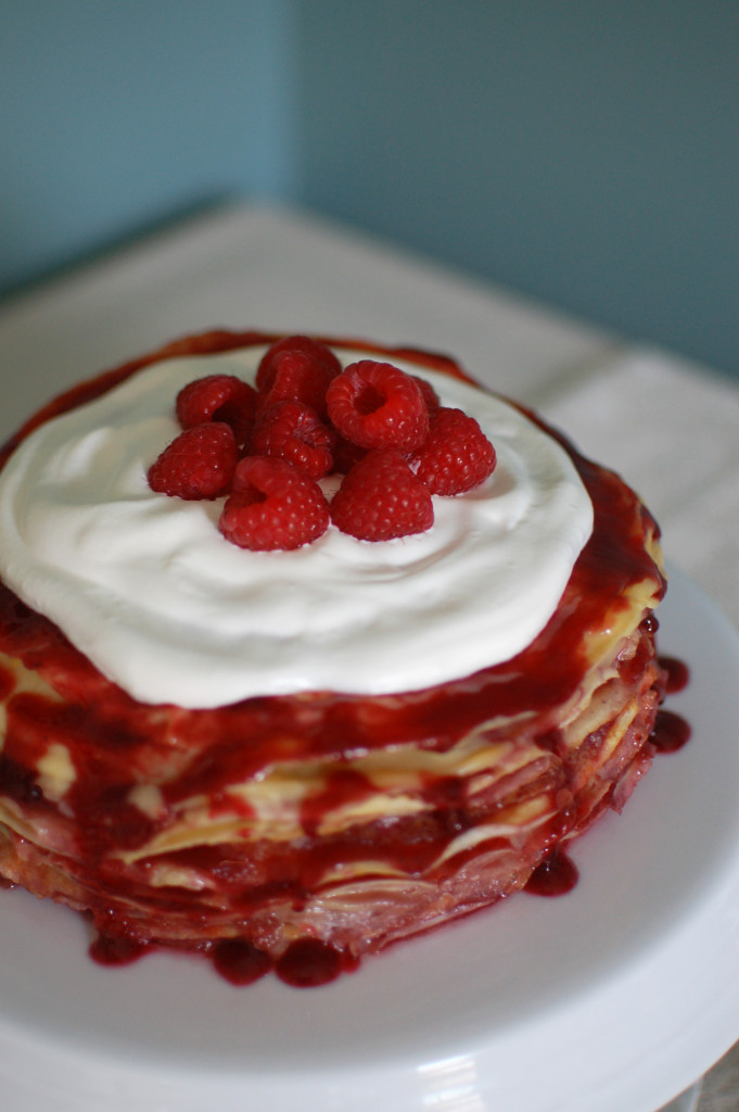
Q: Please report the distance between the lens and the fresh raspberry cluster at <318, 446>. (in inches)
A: Along the camera's viewing axis, the fresh raspberry cluster at <318, 446> is 15.7 in out.
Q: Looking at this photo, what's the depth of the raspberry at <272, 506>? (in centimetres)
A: Along the camera's viewing axis, the raspberry at <272, 506> is 37.0 cm out.
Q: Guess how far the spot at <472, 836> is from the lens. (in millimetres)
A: The spot at <472, 836> appears at a camera distance of 364 mm.
